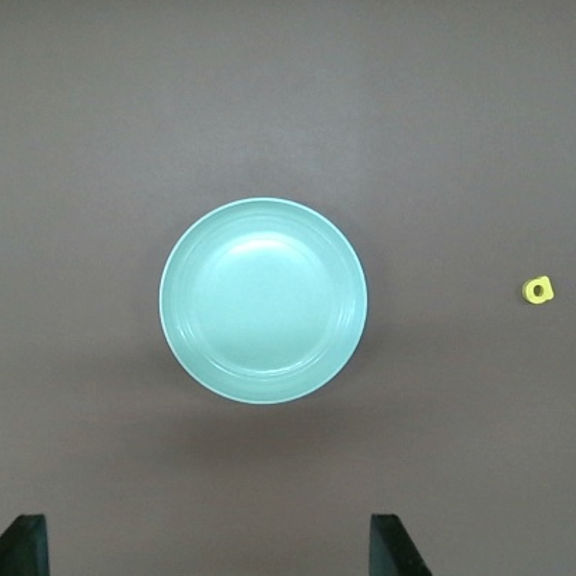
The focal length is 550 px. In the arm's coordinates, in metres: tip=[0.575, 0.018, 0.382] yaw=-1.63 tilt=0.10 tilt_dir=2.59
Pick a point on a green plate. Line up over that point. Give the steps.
Green plate: pixel (264, 300)
Where the gripper would land: (251, 315)
Gap right in the picture: about 0.012 m
Gap up in the picture: about 0.015 m
Picture right, in the arm's axes = (cos(yaw), sin(yaw)) = (cos(-1.63), sin(-1.63)) = (-0.059, -0.998)
Picture up, in the arm's axes = (-sin(yaw), cos(yaw)) = (0.998, -0.059)
Move = gap right * picture right + gap up * picture up = 0.012 * (-0.059, -0.998) + 0.015 * (0.998, -0.059) = (0.014, -0.013) m
Goal = tip + move = (0.575, 0.018) + (0.014, -0.013) = (0.589, 0.005) m
Distance to move = sqrt(0.014^2 + (-0.013)^2) = 0.019 m
Lined up already (within 0.02 m)? 0.019 < 0.02, so yes
